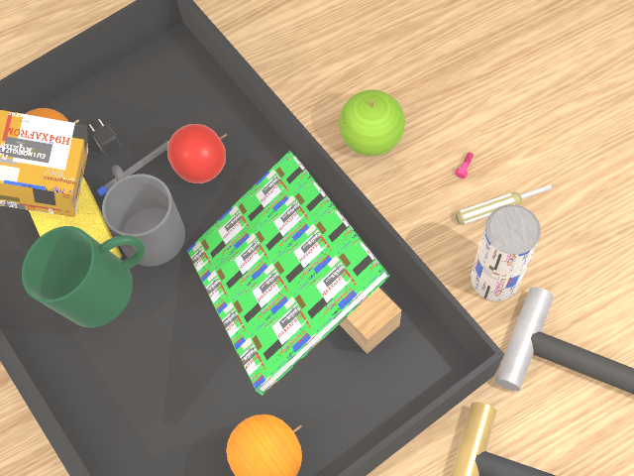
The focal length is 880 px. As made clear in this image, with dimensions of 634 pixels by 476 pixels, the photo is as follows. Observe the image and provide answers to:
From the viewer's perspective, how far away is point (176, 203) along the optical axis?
1.02m

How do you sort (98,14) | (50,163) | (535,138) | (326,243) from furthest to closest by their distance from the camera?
(98,14) > (535,138) > (50,163) > (326,243)

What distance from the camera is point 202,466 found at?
894mm

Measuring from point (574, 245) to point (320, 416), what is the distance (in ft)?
1.12

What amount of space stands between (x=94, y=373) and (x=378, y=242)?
33.8cm

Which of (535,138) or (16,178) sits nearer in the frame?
(16,178)

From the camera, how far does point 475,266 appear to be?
93.0 cm

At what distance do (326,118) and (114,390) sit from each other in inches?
15.89

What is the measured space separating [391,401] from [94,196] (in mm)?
420

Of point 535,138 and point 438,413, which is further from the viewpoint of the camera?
point 535,138

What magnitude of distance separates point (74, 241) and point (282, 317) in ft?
0.80

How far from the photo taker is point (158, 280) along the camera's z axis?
3.225 ft

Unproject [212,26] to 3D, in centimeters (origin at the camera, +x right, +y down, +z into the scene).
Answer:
(-12.4, -25.0, 103.9)

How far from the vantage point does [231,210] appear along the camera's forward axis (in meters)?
0.98

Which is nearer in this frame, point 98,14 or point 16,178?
point 16,178

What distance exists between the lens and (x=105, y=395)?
3.051 feet

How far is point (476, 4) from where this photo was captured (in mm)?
1128

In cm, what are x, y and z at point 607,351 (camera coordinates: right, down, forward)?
(30.7, 12.0, 92.8)

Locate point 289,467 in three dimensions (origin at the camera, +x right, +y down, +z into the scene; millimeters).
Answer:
(-26, 217, 832)

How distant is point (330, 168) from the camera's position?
3.153ft

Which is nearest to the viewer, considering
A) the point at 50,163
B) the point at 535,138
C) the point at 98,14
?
the point at 50,163

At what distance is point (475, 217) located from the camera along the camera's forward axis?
987 mm

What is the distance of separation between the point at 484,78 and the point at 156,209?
0.43 metres
